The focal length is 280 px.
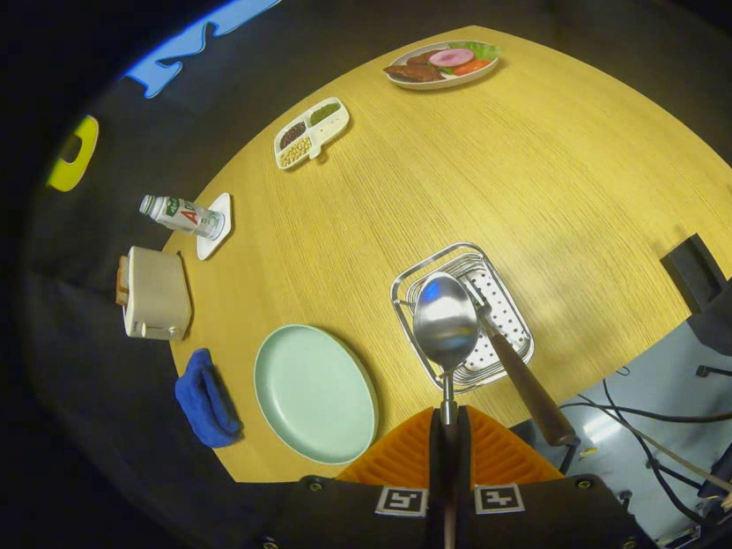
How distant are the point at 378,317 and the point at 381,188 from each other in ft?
0.619

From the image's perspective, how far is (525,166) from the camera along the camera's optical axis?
0.260 meters

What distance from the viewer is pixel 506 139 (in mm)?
281

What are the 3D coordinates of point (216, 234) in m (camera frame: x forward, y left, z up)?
(0.535, 0.328, 0.097)

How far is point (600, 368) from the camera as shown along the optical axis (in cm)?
17.1

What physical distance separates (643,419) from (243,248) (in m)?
1.390

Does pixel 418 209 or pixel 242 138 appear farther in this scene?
pixel 242 138

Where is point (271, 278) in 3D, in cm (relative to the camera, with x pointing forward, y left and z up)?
(42.3, 14.8, -0.4)

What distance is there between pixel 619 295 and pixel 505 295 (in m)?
0.112

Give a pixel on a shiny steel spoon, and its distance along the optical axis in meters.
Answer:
[445, 322], 0.128 meters

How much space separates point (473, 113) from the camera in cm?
31.6

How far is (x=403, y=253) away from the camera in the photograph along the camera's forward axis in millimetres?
311

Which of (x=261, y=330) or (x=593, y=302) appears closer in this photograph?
(x=593, y=302)

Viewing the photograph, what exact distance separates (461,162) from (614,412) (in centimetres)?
109.9

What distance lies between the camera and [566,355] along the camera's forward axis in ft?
0.632

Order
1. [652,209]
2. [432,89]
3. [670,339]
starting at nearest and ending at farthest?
[652,209], [432,89], [670,339]

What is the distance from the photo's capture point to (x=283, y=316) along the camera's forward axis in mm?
388

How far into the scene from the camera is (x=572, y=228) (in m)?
0.218
